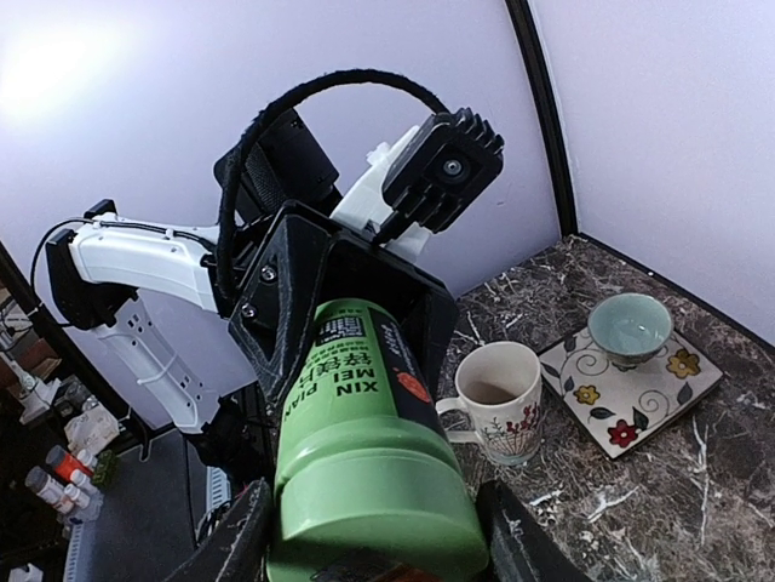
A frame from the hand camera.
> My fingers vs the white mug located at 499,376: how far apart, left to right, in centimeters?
14.0cm right.
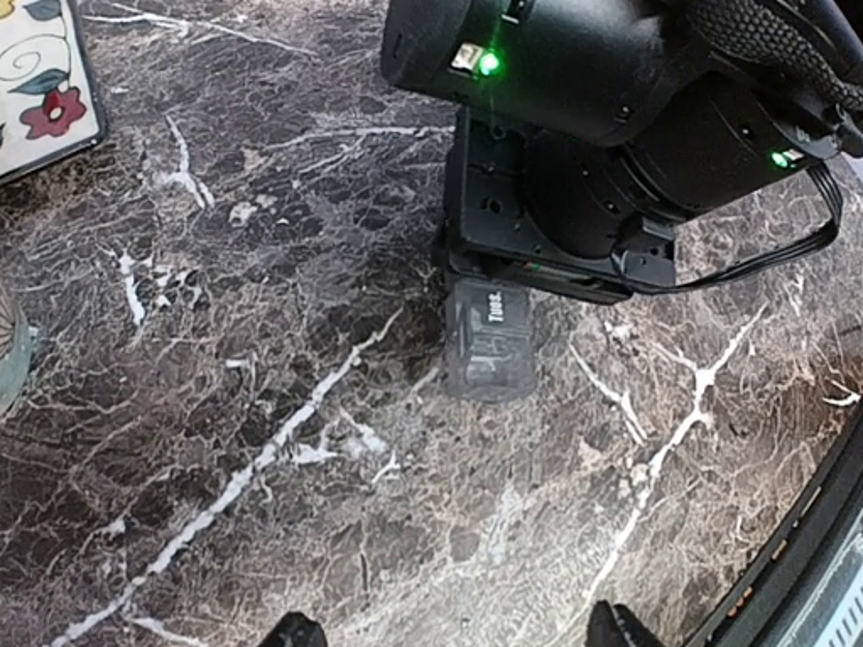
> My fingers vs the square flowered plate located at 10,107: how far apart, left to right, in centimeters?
25.7cm left.
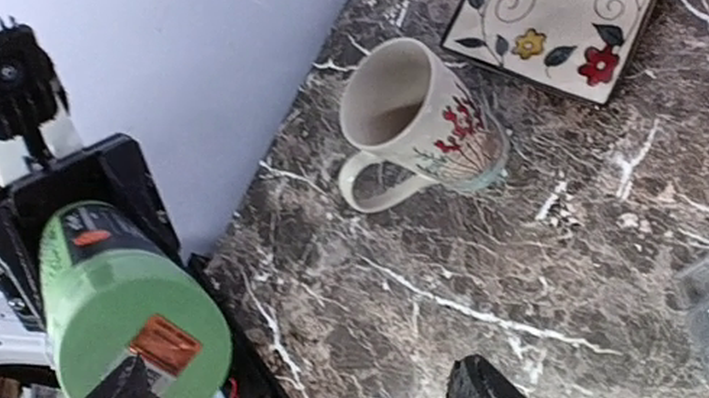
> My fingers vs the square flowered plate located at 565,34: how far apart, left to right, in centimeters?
23.7cm right.
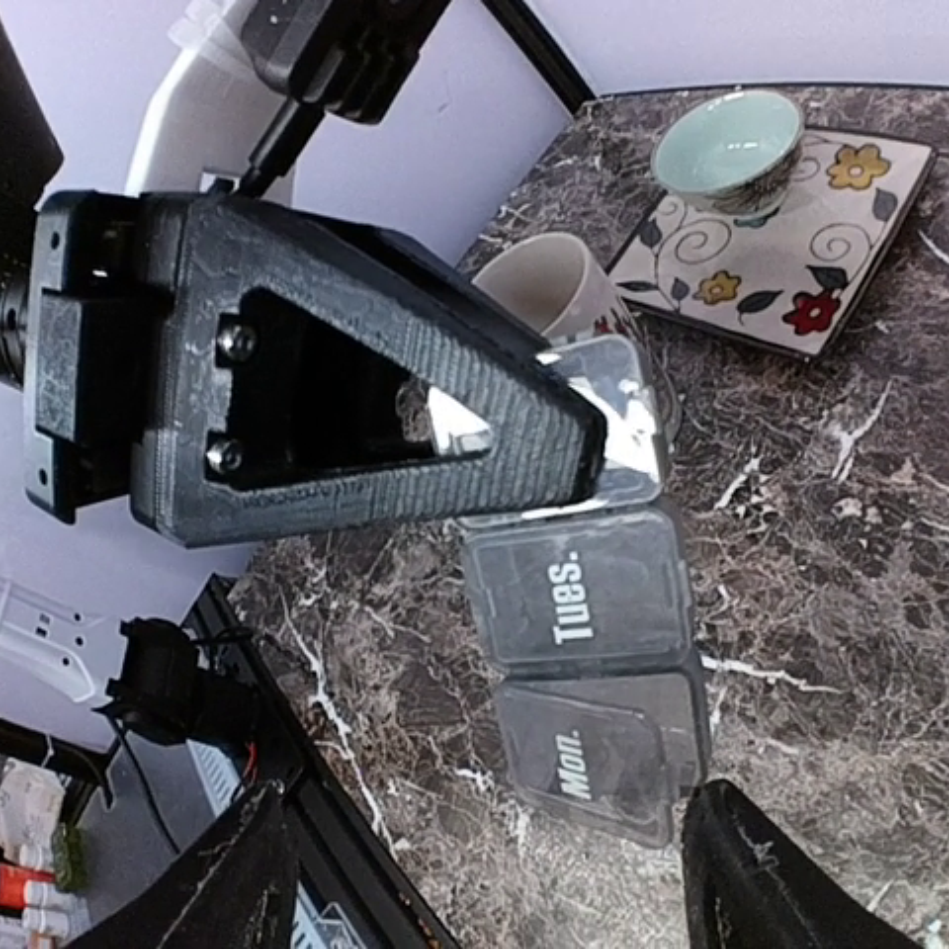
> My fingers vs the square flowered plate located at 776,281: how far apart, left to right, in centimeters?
19.2cm right.
